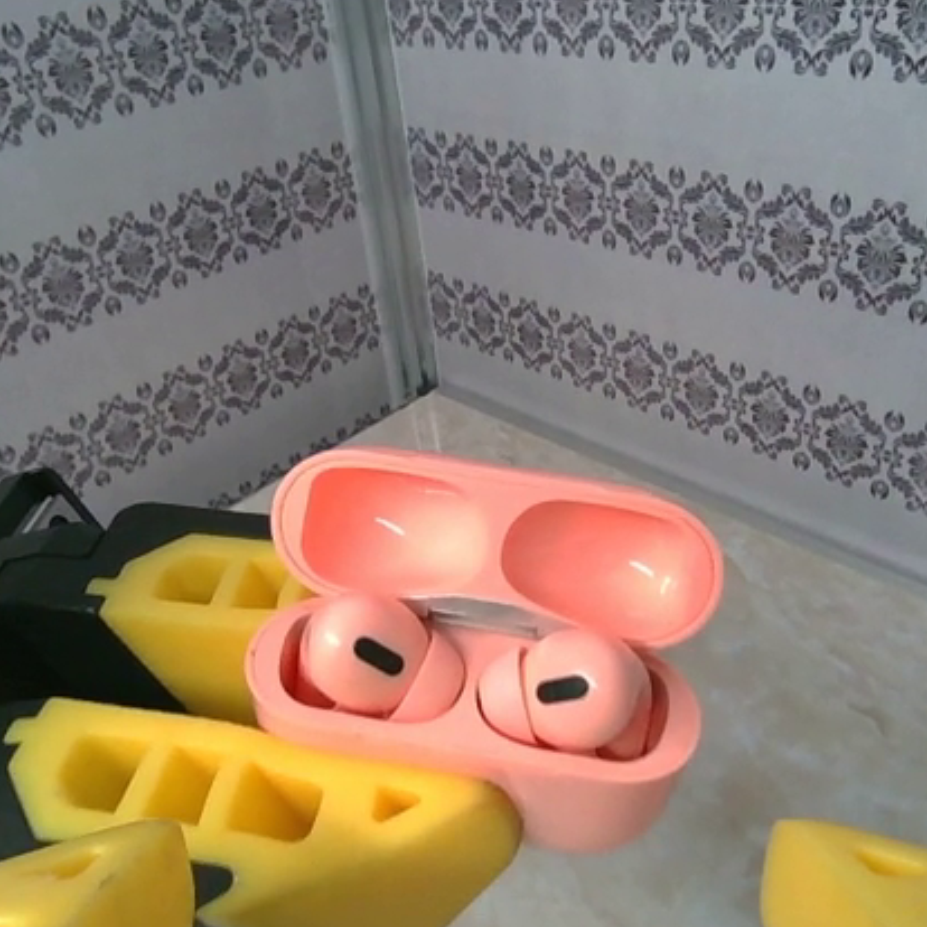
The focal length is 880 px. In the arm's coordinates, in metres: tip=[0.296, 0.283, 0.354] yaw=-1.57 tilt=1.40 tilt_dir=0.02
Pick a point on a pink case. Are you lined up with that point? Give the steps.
Pink case: pixel (614, 560)
Where the gripper would land if it went straight down: below the image
Gap right in the image ≈ 0.020 m
Gap up in the image ≈ 0.038 m
Image right, in the arm's axes = (cos(yaw), sin(yaw)) = (cos(-1.57), sin(-1.57)) = (0.001, -1.000)
Image up, in the arm's axes = (-sin(yaw), cos(yaw)) = (1.000, 0.001)
Move = gap right × image right + gap up × image up = 0.020 × (0.001, -1.000) + 0.038 × (1.000, 0.001) = (0.038, -0.020) m
Goal = tip + move = (0.296, 0.283) + (0.038, -0.020) = (0.334, 0.263) m
Distance to move = √(0.038² + (-0.020)²) = 0.043 m
Lined up (within 0.02 m)? 0.043 ≥ 0.02, so no
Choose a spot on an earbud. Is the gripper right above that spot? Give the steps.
Earbud: pixel (370, 657)
Where the gripper would land if it went straight down: below the image
Gap right in the image ≈ -0.012 m
Gap up in the image ≈ 0.024 m
Image right, in the arm's axes = (cos(yaw), sin(yaw)) = (cos(-1.57), sin(-1.57)) = (0.001, -1.000)
Image up, in the arm's axes = (-sin(yaw), cos(yaw)) = (1.000, 0.001)
Move = gap right × image right + gap up × image up = -0.012 × (0.001, -1.000) + 0.024 × (1.000, 0.001) = (0.024, 0.012) m
Goal = tip + move = (0.296, 0.283) + (0.024, 0.012) = (0.320, 0.295) m
Distance to move = √(0.024² + 0.012²) = 0.027 m
Lined up (within 0.02 m)? 0.027 ≥ 0.02, so no
